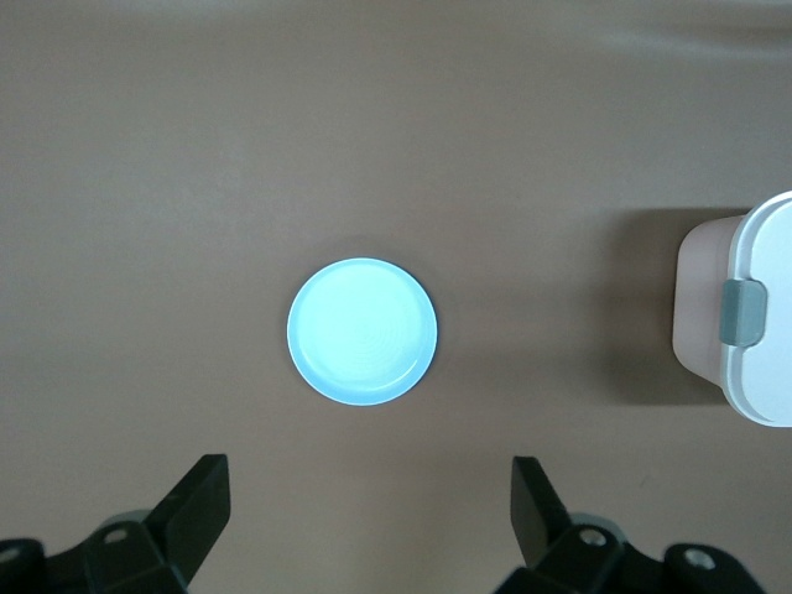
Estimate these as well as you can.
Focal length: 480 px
the light blue plate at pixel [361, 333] horizontal side vs hand ... Left.
camera range to the light blue plate ... 61.0 cm.
